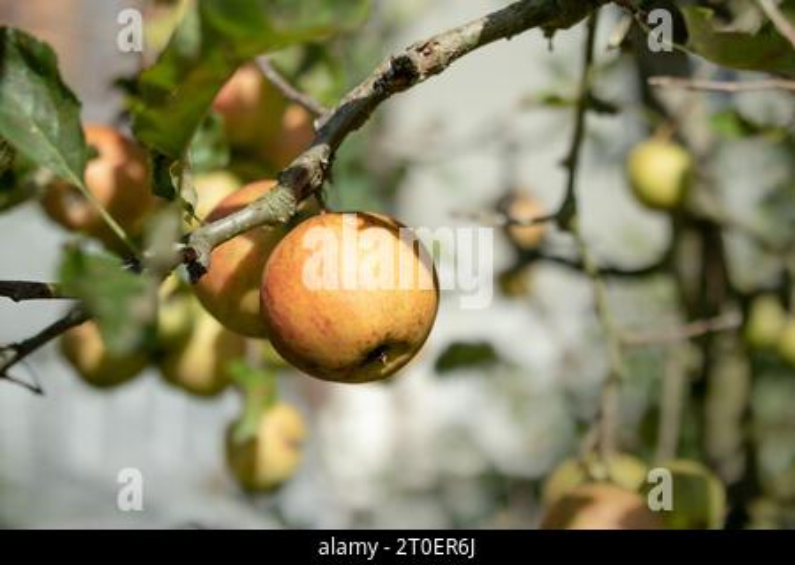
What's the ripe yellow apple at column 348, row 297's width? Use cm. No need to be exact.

7 cm

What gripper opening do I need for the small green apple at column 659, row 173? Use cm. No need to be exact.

5 cm

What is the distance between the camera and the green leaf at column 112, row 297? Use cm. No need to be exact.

66 cm

